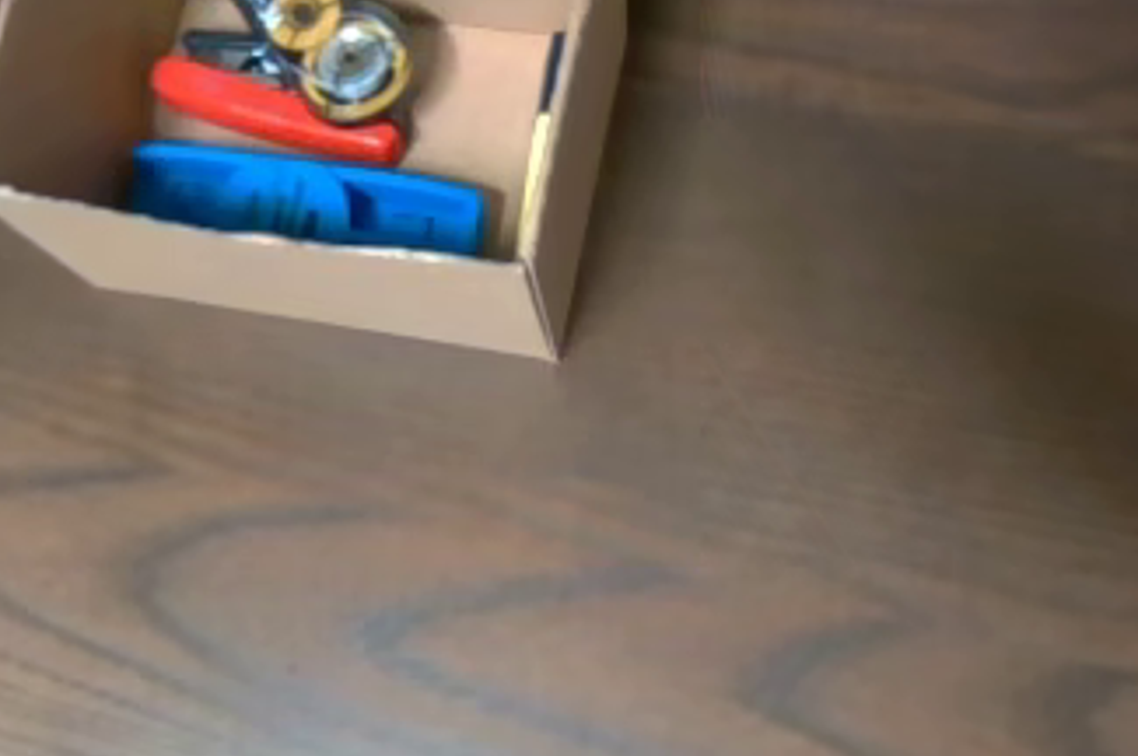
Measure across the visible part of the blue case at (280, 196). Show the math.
Actual span ~ 14.0 cm
Edge pixels: (134, 176), (485, 225)
Span in pixels = sqrt((485 - 134)**2 + (225 - 176)**2) = 354 px
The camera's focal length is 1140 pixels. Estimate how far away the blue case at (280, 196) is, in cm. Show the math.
Distance = focal length * actual span / span in pixels = 1140 * 14.0 / 354 = 45.1 cm
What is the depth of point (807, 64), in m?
0.424
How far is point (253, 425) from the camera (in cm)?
43.7
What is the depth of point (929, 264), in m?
0.406
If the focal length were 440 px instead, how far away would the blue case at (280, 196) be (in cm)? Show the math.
Distance = focal length * actual span / span in pixels = 440 * 14.0 / 354 = 17.4 cm
